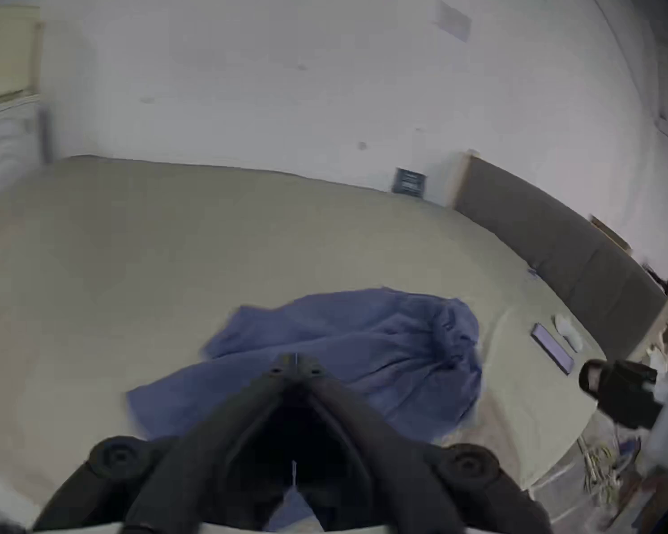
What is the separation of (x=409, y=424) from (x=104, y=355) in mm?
400

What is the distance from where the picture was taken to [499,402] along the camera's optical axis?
0.348m

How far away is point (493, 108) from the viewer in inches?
42.23

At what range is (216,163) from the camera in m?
0.965

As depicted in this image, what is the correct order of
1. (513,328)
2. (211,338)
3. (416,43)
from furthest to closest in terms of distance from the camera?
(416,43) → (513,328) → (211,338)

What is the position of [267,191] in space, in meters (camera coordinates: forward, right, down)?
(0.800, -0.217, -0.252)

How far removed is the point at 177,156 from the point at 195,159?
87mm

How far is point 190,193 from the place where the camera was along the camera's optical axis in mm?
645

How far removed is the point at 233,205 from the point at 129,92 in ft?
2.633

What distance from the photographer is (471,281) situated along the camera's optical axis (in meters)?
0.645

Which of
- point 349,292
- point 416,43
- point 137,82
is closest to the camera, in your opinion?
point 349,292

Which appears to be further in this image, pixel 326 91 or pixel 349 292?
pixel 326 91

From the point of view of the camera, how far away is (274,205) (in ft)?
2.336

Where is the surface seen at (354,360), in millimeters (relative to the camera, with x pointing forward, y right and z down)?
(324, 29, 124)

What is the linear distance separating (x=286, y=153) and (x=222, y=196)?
0.462 metres

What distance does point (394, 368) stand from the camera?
331 millimetres

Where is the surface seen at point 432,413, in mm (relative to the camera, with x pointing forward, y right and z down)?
(289, 136, 194)

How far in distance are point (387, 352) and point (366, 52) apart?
3.720 feet

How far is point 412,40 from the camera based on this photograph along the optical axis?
81.0cm

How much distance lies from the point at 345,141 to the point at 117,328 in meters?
1.090

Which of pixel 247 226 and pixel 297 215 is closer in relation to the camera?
pixel 247 226

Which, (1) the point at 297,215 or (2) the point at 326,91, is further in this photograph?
(2) the point at 326,91

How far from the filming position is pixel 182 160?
91.0 cm
